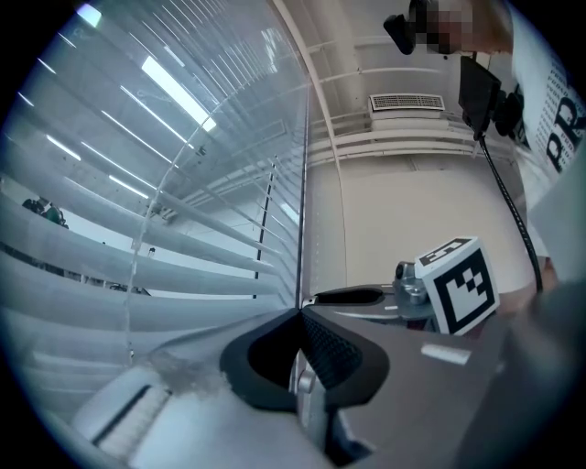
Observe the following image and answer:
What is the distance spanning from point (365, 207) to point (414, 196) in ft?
2.394

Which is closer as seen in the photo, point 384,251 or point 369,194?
point 384,251

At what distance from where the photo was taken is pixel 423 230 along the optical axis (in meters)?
1.338

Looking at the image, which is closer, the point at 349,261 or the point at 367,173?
the point at 349,261

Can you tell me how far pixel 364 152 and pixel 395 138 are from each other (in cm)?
46.6

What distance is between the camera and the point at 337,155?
166.6 centimetres

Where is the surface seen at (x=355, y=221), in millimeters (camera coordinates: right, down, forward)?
(769, -185, 1673)

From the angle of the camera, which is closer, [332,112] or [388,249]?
[388,249]

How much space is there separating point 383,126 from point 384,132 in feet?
0.311

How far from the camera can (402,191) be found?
5.171ft

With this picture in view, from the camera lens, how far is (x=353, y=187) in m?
1.842

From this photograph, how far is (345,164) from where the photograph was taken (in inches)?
79.67

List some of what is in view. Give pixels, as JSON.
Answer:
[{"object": "thin clear rod", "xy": [265, 217]}]

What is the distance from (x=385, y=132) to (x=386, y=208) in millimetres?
975

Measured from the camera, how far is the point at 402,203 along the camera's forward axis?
1.532 meters

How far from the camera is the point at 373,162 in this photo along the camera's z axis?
187.3 cm

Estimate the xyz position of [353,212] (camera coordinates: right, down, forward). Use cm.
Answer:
(76.9, -31.1, 172.3)

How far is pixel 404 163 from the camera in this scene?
1689 mm
